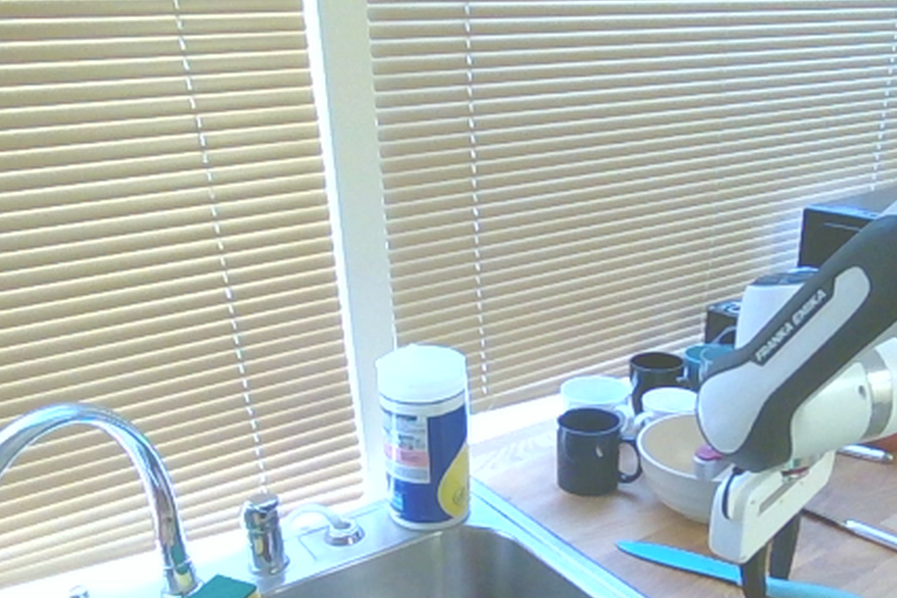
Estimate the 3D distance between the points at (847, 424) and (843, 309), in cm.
14.4
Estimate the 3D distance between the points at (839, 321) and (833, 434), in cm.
13.8
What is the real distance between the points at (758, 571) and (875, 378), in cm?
25.8
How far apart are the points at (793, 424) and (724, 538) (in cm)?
18.1
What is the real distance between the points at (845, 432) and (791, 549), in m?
0.261
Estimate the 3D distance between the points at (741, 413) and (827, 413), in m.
0.067
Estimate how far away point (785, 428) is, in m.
0.622
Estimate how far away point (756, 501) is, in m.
0.760
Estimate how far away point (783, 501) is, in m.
0.805
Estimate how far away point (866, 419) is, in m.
0.648
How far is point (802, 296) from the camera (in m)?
0.567
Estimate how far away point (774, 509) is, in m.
0.796
